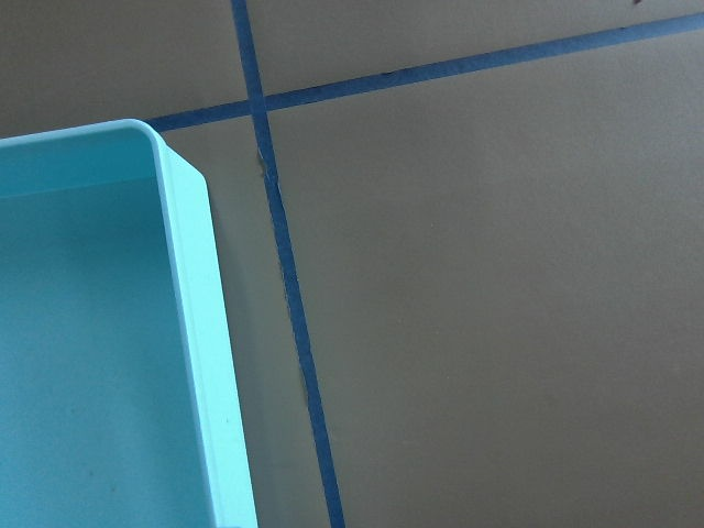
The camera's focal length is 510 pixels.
estimated depth of pixel (33, 278):
348 millimeters.
depth at pixel (200, 80):
342 millimeters.
direct distance pixel (33, 278)–pixel (301, 25):
251 millimeters.
pixel (301, 25) depth estimate:
340 millimeters.
distance from camera to pixel (128, 266):
347 millimeters.
pixel (415, 325) depth estimate:
349 millimeters.
